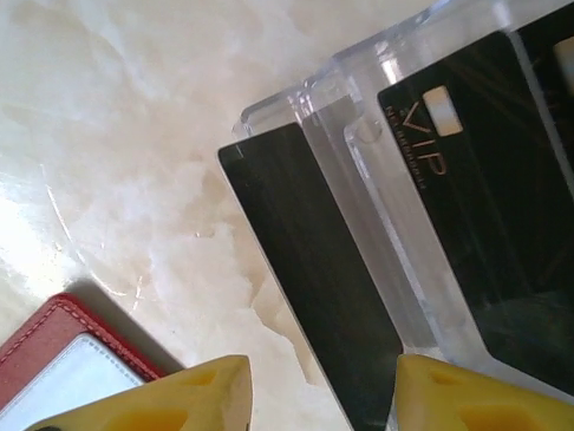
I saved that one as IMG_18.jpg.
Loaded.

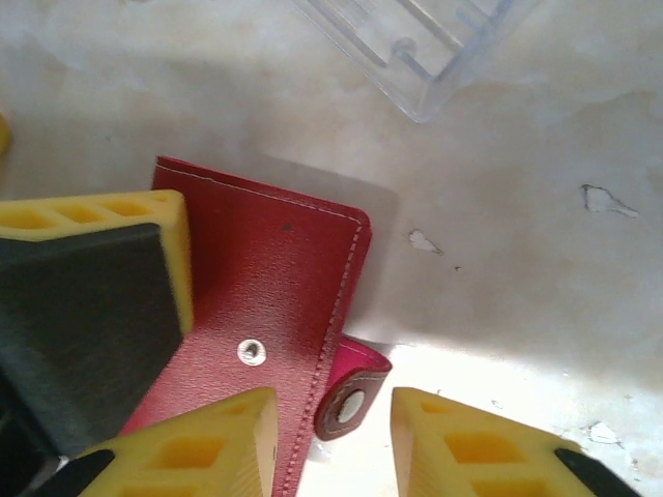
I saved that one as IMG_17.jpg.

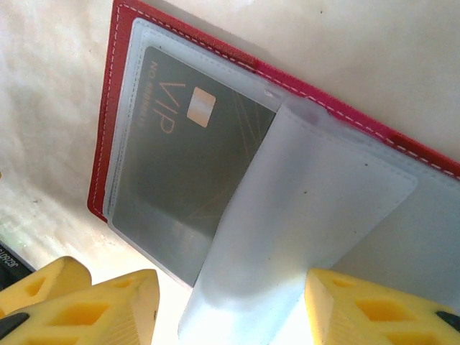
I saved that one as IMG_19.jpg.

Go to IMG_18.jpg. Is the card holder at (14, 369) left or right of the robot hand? left
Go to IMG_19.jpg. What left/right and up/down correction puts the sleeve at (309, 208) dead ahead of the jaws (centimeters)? right by 2.2 cm, up by 2.8 cm
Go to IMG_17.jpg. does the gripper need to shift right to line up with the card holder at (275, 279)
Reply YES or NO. NO
